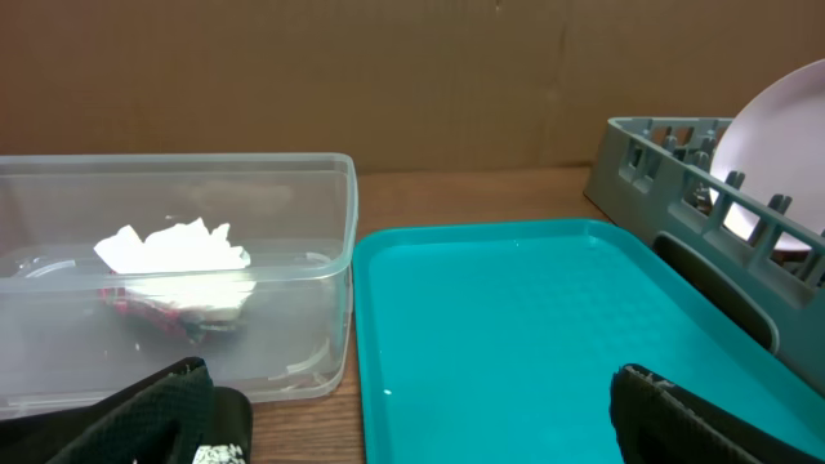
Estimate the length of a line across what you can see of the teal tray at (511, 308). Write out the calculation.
True size: about 30.5 cm
Edge pixels: (358, 346), (749, 337)
Apparent size = sqrt((749 - 358)^2 + (346 - 337)^2) = 391 px
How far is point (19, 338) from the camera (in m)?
0.23
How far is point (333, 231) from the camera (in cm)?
41.3
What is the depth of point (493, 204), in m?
0.54
